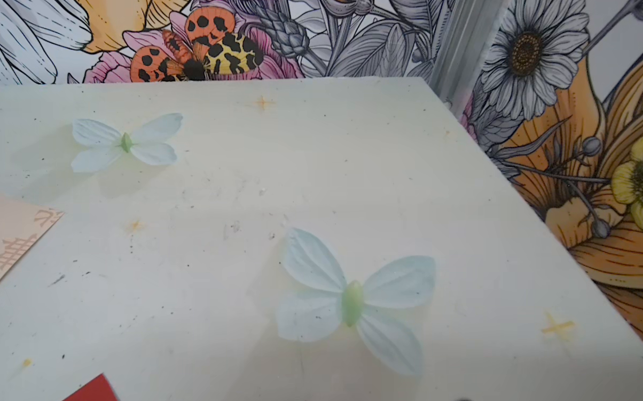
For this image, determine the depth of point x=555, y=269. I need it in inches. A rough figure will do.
11

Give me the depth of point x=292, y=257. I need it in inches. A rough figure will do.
10

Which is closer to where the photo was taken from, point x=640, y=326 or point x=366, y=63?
point x=640, y=326

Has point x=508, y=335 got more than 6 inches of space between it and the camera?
yes

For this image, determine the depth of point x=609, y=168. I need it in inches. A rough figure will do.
13

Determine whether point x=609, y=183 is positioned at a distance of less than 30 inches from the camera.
yes

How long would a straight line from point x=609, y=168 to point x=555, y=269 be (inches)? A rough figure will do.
4

